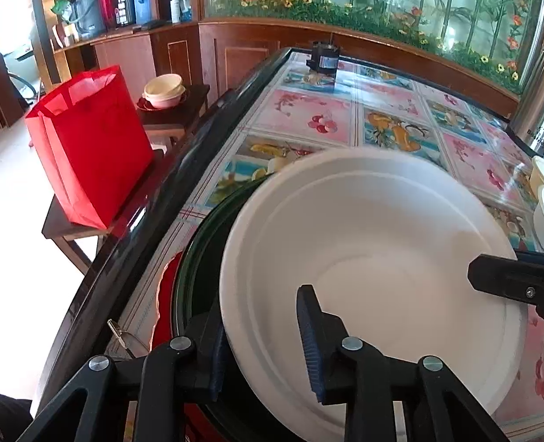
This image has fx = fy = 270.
At which pixel can you see a small dark jar, and how far away, in millimeters?
(324, 58), 470 mm

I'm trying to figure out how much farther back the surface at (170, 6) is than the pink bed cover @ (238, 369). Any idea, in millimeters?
Can't see any pink bed cover

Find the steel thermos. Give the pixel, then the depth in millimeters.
Not in the image

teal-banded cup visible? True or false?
False

Distance from camera to the large white plate @ (373, 258): does it exceed 400 mm? True or false?
False

how about the red bag, is it farther than 280 mm from the camera
True or false?
True

The dark green plate @ (201, 249): more than 100 mm from the lens or not? True or false?
True

